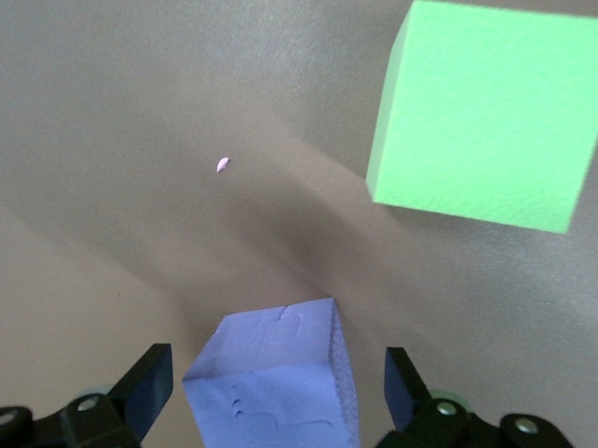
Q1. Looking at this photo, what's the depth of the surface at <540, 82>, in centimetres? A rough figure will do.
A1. 11 cm

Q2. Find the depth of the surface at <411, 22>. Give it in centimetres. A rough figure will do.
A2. 11 cm

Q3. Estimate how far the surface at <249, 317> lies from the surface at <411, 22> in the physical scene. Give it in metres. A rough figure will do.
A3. 0.15 m

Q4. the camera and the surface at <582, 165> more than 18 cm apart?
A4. no

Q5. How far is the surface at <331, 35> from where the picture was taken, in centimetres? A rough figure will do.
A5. 16 cm

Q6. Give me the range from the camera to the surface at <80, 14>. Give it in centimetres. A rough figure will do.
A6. 17 cm

